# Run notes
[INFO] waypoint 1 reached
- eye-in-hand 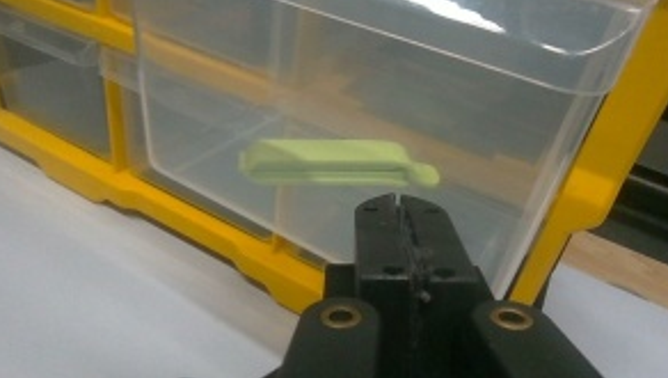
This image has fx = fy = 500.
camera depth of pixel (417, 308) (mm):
81
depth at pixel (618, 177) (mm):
169
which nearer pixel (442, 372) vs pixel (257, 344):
pixel (442, 372)
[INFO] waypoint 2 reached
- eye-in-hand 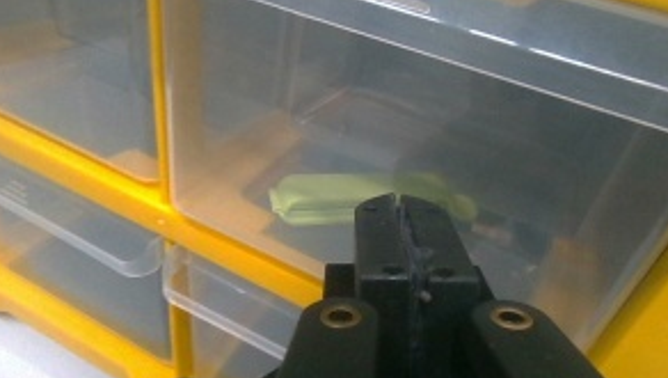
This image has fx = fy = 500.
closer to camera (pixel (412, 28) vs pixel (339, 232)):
pixel (412, 28)
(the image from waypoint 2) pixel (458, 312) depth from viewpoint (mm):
79
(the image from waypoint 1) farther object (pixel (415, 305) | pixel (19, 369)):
pixel (19, 369)
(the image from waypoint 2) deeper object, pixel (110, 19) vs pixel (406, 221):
pixel (110, 19)
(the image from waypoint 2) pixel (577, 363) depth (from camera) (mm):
61
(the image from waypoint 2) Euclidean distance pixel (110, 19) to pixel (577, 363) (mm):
130
